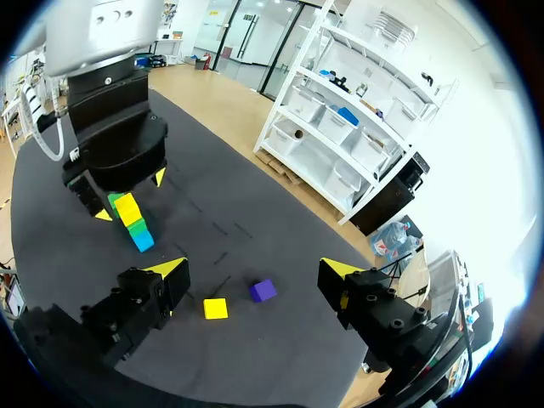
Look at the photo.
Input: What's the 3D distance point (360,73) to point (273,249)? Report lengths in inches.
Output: 68.4 in
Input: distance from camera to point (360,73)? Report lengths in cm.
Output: 116.0 cm
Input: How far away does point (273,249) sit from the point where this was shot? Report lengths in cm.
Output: 34.7 cm
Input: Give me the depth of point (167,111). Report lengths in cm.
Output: 51.5 cm
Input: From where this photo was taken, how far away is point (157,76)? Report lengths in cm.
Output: 216.9 cm
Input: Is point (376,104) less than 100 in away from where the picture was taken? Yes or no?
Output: Yes
